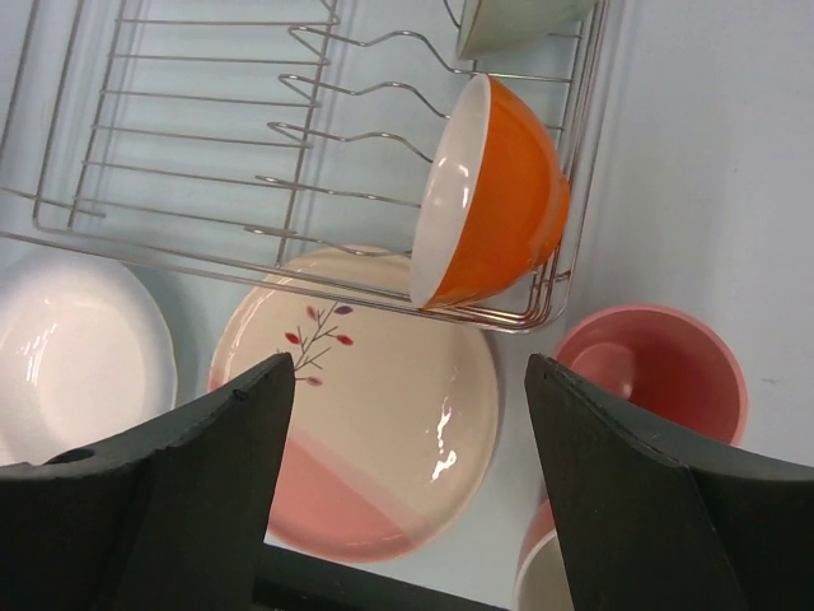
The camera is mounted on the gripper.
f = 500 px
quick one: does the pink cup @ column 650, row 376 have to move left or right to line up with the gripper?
left
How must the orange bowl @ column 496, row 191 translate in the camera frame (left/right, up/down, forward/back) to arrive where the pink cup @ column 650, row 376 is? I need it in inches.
right: 4.1 / down: 3.5 / forward: 3.2
